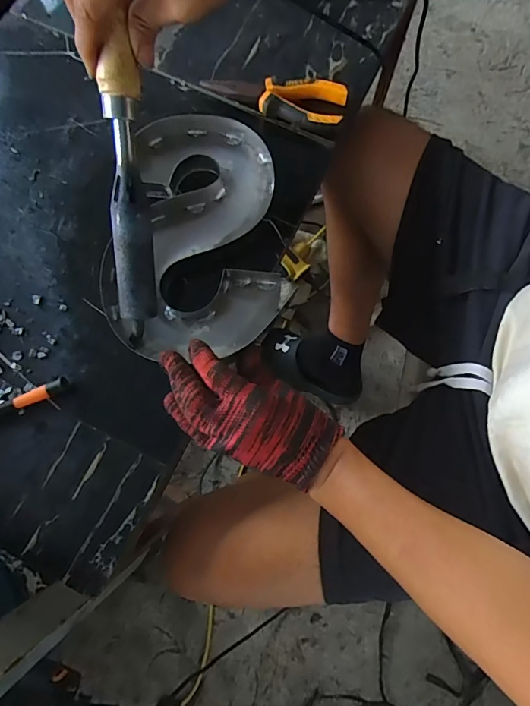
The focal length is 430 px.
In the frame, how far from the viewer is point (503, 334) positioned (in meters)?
0.441

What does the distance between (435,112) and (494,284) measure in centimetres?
91.1

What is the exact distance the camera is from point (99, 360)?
415mm

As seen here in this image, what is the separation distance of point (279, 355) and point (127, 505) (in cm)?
57.4

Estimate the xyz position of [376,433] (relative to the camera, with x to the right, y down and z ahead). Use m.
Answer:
(0.151, 0.109, 0.582)

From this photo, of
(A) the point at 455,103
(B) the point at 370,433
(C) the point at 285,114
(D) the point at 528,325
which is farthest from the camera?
(A) the point at 455,103

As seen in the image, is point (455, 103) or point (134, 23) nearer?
point (134, 23)

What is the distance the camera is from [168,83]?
47.8 centimetres

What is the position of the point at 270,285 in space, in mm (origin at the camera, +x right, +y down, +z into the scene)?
(6, -67, 429)

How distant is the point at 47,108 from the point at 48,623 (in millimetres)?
568

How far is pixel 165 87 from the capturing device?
0.478 metres

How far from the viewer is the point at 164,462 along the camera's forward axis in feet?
1.300

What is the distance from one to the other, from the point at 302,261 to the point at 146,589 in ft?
2.503

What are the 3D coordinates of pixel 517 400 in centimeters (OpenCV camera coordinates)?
(21.7, 4.1, 37.1)

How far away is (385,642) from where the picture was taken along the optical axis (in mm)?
884

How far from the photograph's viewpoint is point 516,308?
42.9cm

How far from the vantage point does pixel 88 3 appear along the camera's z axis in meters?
0.271

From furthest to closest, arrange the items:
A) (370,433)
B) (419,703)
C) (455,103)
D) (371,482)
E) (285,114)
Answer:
(455,103) → (419,703) → (370,433) → (285,114) → (371,482)

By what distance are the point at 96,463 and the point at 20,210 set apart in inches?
10.68

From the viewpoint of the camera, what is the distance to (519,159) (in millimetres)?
1124

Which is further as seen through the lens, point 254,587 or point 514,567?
point 254,587

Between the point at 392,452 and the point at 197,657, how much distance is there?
2.158 feet

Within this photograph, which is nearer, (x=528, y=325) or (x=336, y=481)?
(x=336, y=481)
